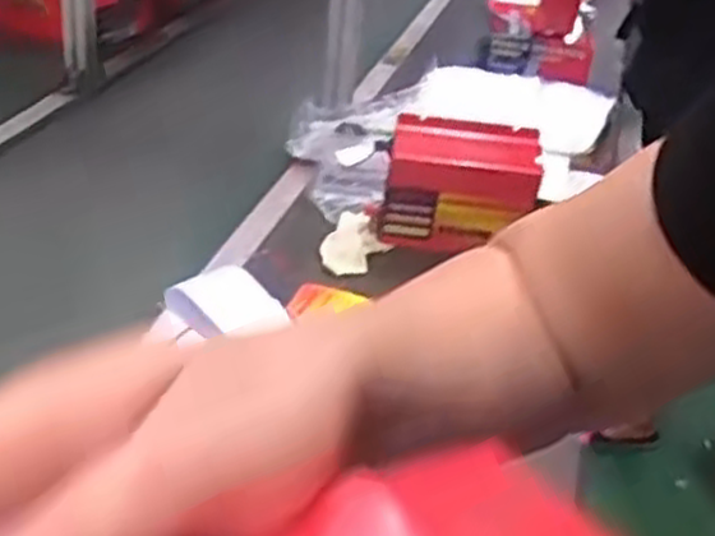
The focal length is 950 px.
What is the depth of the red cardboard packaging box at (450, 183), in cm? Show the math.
Edge pixels: (385, 183), (541, 182)
Actual span: about 18.3 cm
Apparent span = sqrt((541 - 385)^2 + (183 - 182)^2) = 156 px
Depth = focal length * actual span / apparent span = 950 * 18.3 / 156 = 111.4 cm
